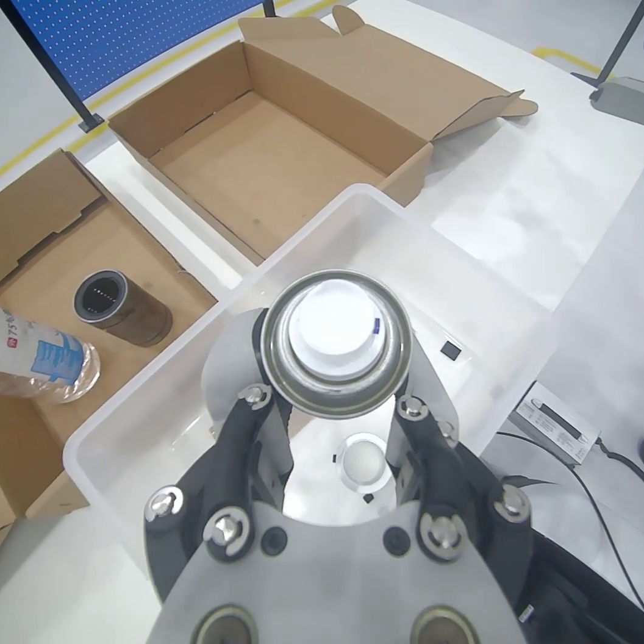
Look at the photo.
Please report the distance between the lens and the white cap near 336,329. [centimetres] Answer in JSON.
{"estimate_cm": 8.6}
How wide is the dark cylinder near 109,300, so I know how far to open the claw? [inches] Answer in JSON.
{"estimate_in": 2.0}
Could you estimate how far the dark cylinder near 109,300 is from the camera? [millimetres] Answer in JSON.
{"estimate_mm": 262}
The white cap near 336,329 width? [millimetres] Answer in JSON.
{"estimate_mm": 29}
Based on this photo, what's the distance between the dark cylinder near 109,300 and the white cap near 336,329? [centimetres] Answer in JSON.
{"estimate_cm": 27.3}
